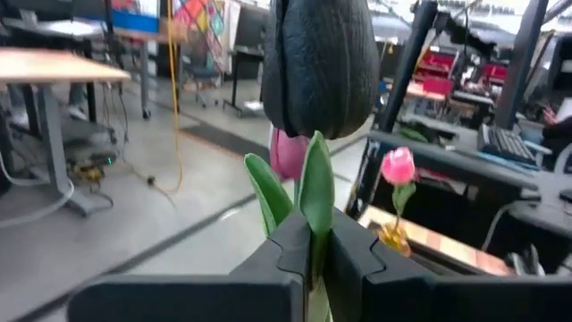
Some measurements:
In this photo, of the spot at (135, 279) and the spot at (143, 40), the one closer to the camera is the spot at (135, 279).
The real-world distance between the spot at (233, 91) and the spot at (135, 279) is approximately 4.9 meters.
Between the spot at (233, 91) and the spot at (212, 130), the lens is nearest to the spot at (212, 130).
